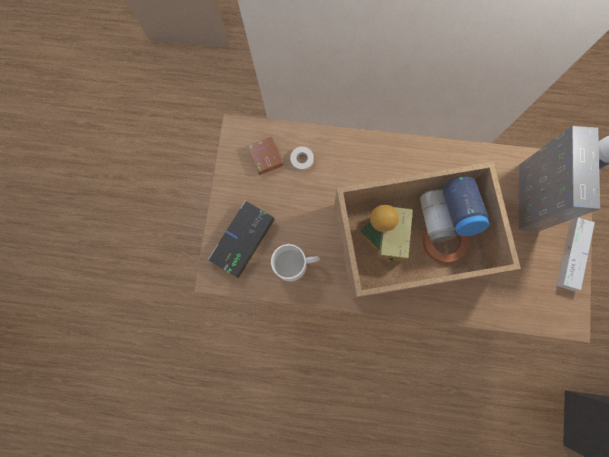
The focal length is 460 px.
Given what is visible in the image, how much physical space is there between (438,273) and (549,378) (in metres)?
1.227

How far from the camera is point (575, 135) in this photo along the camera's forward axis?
1007 mm

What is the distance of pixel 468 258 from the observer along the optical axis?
4.041 ft

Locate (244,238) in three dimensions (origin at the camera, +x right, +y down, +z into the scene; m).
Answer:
(-0.158, 0.027, 1.221)

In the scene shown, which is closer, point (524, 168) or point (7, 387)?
point (524, 168)

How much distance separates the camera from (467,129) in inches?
80.78

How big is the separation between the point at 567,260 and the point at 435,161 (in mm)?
425

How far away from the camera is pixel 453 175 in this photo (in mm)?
1121

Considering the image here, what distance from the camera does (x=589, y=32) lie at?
1.316 m

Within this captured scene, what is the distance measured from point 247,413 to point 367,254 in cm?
118.6

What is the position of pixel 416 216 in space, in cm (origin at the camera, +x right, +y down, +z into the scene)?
(30.5, -3.2, 125.6)

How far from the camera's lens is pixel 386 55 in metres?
1.562

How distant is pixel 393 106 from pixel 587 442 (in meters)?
1.552

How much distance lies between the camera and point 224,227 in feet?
4.157

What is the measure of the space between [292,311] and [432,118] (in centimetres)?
105.6

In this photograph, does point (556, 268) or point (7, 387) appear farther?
point (7, 387)

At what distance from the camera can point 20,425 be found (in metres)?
2.070

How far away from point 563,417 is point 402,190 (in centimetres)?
152.5

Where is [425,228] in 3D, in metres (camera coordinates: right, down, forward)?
(0.328, -0.001, 1.249)

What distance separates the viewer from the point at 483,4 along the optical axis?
125.8 centimetres
